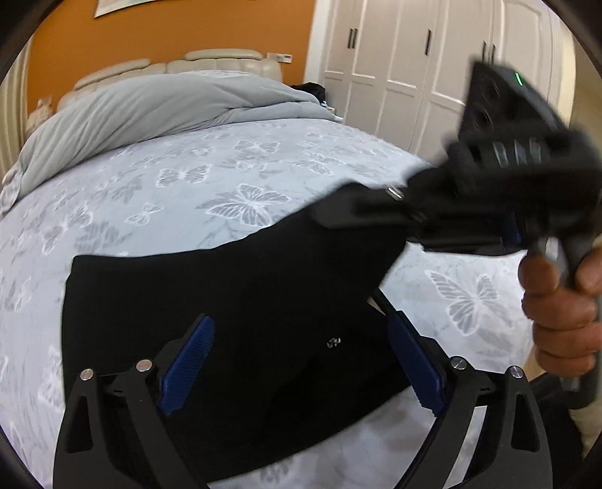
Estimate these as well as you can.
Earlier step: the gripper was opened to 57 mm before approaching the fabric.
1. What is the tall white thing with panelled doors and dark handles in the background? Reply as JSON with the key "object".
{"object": "wardrobe"}
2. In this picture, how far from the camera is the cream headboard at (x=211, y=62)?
46.4 inches
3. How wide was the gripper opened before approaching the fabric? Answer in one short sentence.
The gripper was opened to 57 mm.
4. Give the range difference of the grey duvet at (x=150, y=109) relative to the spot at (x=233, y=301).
14.7 inches
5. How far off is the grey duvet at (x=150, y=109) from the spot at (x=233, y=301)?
32.4 inches
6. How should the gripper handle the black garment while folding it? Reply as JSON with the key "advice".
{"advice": "Pinch the edge of the fabric gently, lift it slowly, and lay it down flat so it doesn't bunch up."}
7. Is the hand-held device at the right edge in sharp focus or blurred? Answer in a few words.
Blurred
